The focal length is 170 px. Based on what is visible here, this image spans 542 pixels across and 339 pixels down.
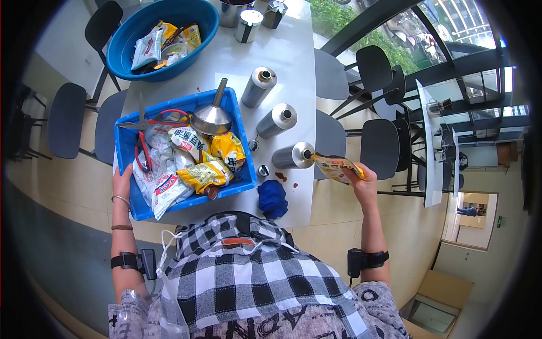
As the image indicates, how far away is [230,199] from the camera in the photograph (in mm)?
508

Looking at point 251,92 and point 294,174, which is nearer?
point 251,92

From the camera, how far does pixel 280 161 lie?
1.872 ft

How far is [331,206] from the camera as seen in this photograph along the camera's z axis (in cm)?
151.0

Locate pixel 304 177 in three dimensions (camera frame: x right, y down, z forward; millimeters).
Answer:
(118, 26, 600)

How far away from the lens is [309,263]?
0.676 ft

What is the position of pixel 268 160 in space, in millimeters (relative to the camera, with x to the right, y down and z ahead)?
(-9, -32, 560)

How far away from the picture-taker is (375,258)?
304mm

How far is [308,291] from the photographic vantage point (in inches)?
6.45

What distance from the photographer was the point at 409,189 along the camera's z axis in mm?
1515

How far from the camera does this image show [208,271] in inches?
6.56

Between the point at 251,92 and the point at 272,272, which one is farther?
the point at 251,92

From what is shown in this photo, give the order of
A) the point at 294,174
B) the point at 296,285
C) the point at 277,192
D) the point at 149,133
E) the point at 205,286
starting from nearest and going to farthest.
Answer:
the point at 205,286 < the point at 296,285 < the point at 149,133 < the point at 277,192 < the point at 294,174

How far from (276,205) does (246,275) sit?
339 millimetres

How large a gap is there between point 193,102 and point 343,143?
2.994ft

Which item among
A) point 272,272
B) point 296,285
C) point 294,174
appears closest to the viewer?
point 296,285

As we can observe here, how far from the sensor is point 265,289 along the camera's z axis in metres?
0.178

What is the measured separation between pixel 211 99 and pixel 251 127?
0.178m

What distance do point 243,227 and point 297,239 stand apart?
1590 mm

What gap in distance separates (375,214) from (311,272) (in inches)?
9.05

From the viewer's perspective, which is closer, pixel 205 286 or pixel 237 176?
pixel 205 286

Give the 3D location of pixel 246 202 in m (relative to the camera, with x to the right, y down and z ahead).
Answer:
(-0.075, 0.101, 0.527)

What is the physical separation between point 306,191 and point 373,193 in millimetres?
288
